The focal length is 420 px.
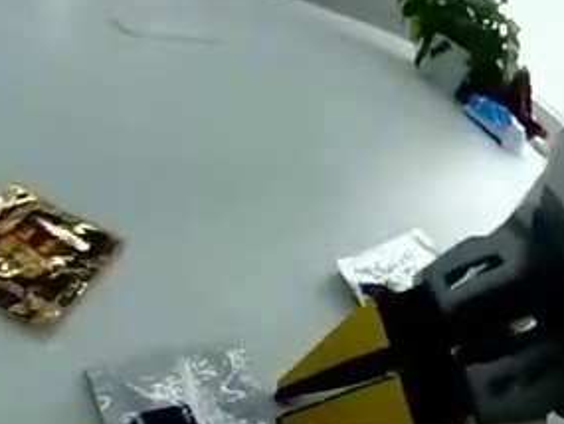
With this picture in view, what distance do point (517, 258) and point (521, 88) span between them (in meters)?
1.062

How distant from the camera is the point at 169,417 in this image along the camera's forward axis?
5.06 inches

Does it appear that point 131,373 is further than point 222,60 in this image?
No

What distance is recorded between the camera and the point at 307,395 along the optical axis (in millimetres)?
161

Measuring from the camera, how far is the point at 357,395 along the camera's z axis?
0.135 m

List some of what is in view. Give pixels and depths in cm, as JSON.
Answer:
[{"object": "gold sachet", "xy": [26, 248], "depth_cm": 15.1}, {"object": "white sachet", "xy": [390, 264], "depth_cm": 25.7}, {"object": "potted plant", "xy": [464, 16], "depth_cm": 89.4}]

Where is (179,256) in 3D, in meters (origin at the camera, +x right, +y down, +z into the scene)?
(-0.047, 0.021, 0.189)

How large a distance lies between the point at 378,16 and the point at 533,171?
206.9cm

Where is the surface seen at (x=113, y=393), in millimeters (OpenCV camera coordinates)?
(-56, 62, 126)

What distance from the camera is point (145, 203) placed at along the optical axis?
0.679 ft

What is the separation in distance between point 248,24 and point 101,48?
1.133ft

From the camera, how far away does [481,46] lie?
90.6 centimetres

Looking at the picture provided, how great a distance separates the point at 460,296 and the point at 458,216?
254mm

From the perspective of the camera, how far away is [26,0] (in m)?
0.392

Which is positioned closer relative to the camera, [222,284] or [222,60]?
[222,284]

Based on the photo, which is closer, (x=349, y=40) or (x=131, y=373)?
(x=131, y=373)

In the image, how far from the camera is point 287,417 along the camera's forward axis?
14.2 cm

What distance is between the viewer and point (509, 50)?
88.6cm
